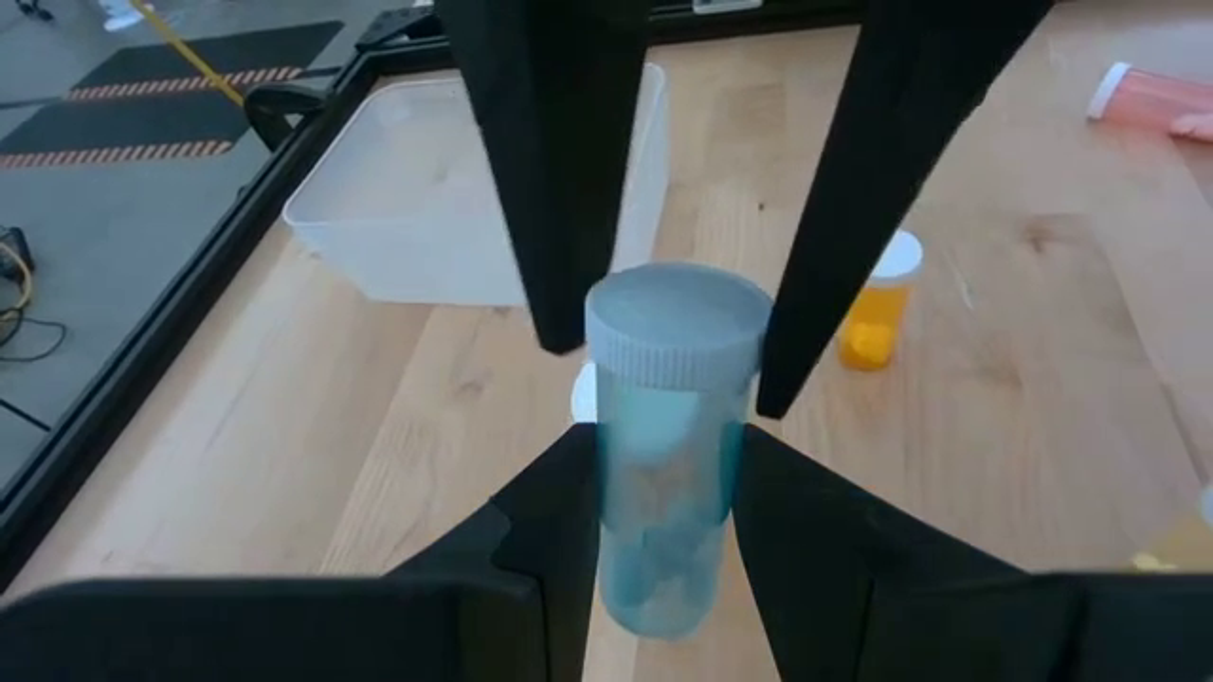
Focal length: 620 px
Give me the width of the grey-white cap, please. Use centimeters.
2.3 cm
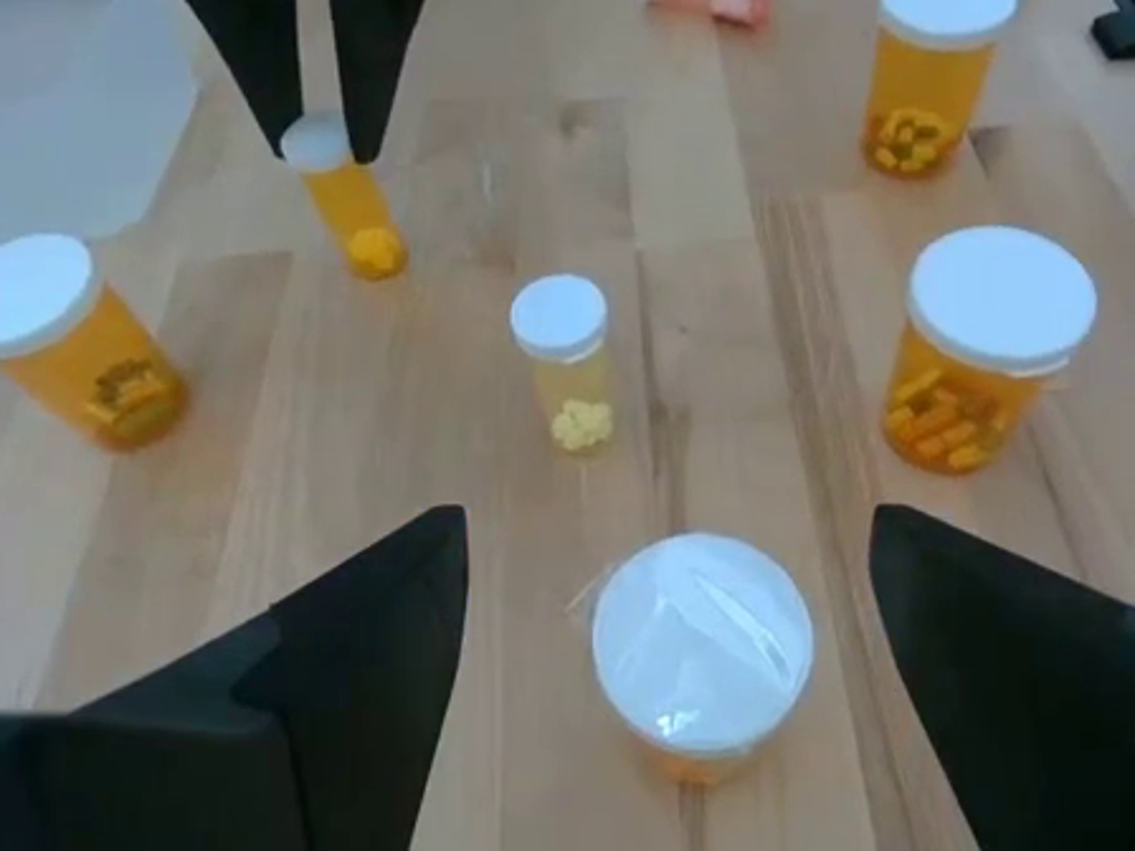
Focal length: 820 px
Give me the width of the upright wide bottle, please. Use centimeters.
4.5 cm
